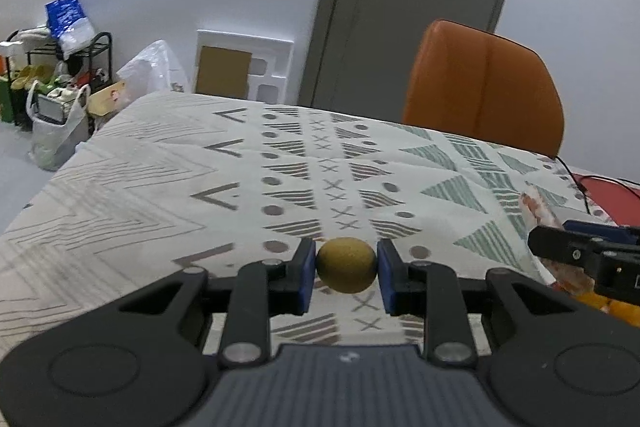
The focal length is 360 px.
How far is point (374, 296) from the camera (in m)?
0.25
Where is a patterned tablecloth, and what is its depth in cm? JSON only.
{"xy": [169, 177], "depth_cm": 31.0}
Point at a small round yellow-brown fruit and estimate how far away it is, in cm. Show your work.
Location: (345, 265)
Opposite edges: (346, 237), (346, 293)
Span in pixels = 293 - 237 = 56 px
True span ≈ 2.1 cm
Distance from the camera = focal length * true span / span in pixels = 360 * 2.1 / 56 = 13.5 cm
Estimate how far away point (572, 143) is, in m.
1.14
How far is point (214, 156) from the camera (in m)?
0.36
